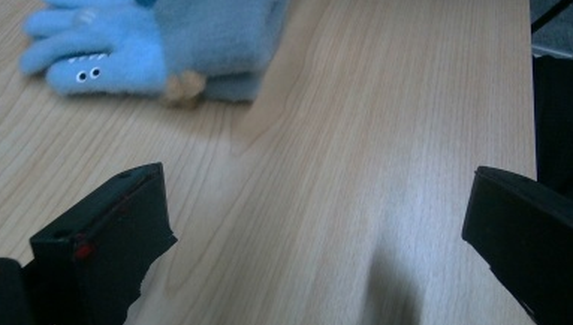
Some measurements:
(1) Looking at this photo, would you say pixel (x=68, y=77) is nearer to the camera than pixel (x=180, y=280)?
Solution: no
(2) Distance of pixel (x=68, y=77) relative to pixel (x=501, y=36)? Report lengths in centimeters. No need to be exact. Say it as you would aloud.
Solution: twenty-three centimetres
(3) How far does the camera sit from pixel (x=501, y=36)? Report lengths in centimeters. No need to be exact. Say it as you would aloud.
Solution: nineteen centimetres
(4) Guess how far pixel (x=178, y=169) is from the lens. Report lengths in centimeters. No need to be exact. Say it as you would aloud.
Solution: fourteen centimetres
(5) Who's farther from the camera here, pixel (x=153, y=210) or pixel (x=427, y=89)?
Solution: pixel (x=427, y=89)
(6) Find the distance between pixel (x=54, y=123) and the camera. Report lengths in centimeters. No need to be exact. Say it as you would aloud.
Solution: fifteen centimetres
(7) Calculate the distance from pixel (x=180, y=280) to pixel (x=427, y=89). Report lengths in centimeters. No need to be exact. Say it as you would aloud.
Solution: fourteen centimetres
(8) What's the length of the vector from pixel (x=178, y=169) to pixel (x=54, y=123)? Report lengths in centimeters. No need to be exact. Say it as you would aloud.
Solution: seven centimetres
